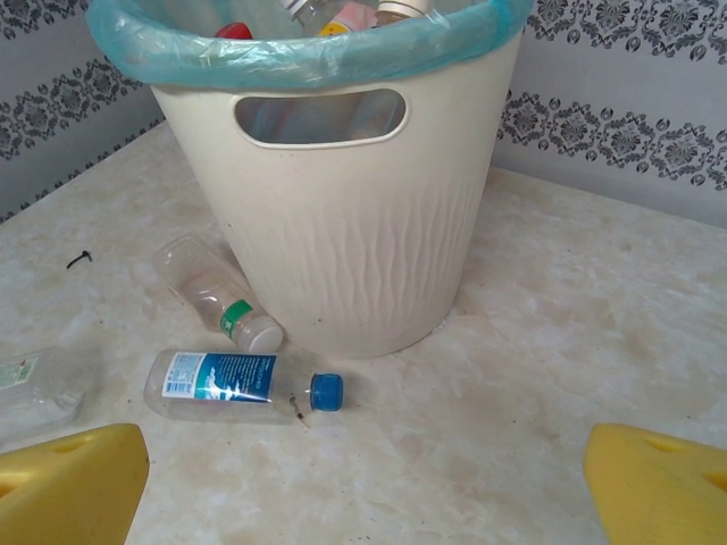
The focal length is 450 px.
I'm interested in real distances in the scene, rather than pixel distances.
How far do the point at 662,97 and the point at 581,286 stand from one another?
0.739ft

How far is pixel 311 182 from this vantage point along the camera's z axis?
0.259m

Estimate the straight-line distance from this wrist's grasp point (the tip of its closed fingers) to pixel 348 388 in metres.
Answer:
0.324

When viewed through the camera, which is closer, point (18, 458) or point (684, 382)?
point (18, 458)

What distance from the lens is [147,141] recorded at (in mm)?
723

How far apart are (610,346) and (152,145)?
699 millimetres

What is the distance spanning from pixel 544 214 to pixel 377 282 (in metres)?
0.314

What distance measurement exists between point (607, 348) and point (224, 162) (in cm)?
37.7

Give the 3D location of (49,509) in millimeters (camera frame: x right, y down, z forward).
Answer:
(-47, 35, 67)

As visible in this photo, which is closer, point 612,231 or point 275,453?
point 275,453

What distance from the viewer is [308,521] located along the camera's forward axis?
0.337 metres

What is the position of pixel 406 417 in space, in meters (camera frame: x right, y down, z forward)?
(0.037, 0.122, 0.389)

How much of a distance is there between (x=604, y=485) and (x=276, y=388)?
30.3 centimetres

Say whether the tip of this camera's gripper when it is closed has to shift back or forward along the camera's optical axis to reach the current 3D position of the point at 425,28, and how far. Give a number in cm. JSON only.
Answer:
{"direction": "forward", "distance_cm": 10.6}

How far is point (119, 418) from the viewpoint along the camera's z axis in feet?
1.327

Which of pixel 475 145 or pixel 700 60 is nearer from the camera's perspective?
pixel 475 145

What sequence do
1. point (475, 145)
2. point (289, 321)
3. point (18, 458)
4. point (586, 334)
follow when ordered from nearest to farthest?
point (18, 458)
point (475, 145)
point (289, 321)
point (586, 334)

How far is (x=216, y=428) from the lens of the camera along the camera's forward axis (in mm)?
391

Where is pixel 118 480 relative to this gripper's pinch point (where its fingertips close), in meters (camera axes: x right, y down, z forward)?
(-0.047, 0.004, -0.009)

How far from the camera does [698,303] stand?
17.72 inches

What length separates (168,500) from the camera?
1.157ft

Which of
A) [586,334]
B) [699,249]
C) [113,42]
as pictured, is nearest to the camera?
[113,42]

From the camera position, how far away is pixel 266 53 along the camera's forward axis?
19.7 cm

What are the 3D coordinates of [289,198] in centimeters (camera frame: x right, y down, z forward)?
(-4.5, -4.8, 27.0)

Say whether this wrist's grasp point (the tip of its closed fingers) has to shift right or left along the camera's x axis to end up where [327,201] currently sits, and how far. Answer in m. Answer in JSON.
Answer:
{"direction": "left", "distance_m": 0.022}

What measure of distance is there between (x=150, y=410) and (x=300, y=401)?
13.8 centimetres

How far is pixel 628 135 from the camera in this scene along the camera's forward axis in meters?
0.521
